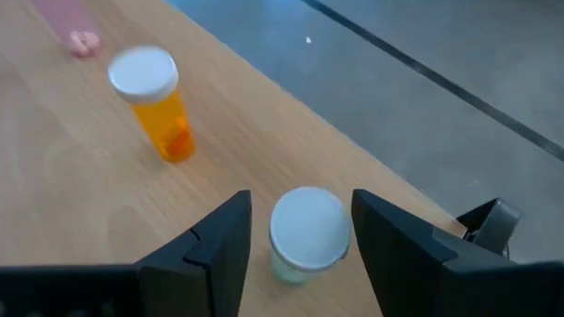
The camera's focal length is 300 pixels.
Up/down to aim the gripper at the pink bottle at pixel x=63, y=9 (camera frame): Up.
fingertip approach distance the pink bottle at pixel x=63, y=9: 0.158m.
sideways alignment to the pink bottle at pixel x=63, y=9: 0.178m to the left.
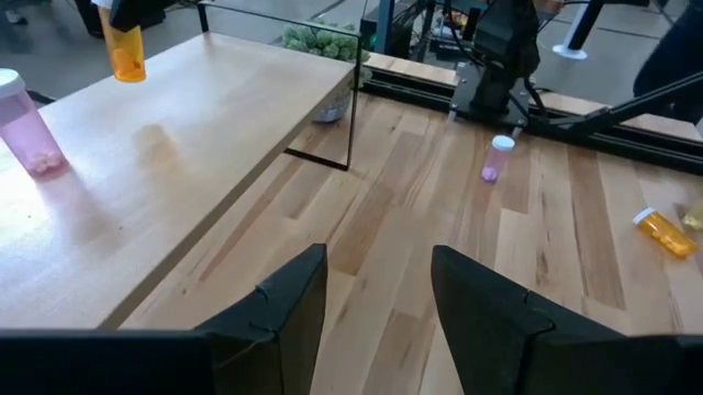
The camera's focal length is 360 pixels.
Up/down to aim the gripper at the orange medicine bottle at pixel x=125, y=54 (camera frame): Up.
fingertip approach distance the orange medicine bottle at pixel x=125, y=54: 0.212m.
sideways alignment to the orange medicine bottle at pixel x=125, y=54: 0.196m to the left.
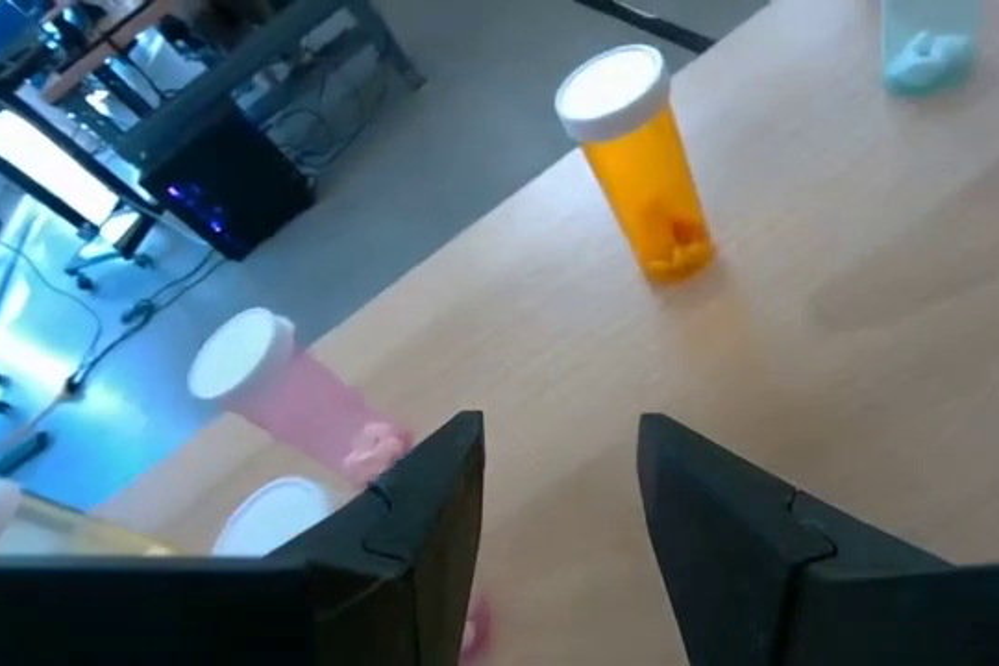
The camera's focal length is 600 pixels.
Up/down to aim the gripper at the orange bottle at pixel x=641, y=160 (camera frame): Up.
fingertip approach distance the orange bottle at pixel x=641, y=160: 0.056m.
sideways alignment to the pink bottle at pixel x=295, y=391: 0.065m to the left.
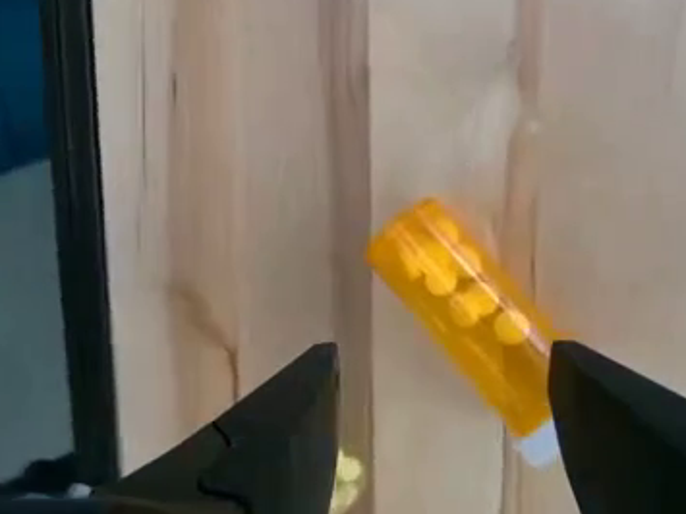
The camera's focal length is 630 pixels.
fingertip approach distance the orange bottle at pixel x=464, y=315: 0.035m.
sideways alignment to the orange bottle at pixel x=464, y=315: 0.005m to the right.
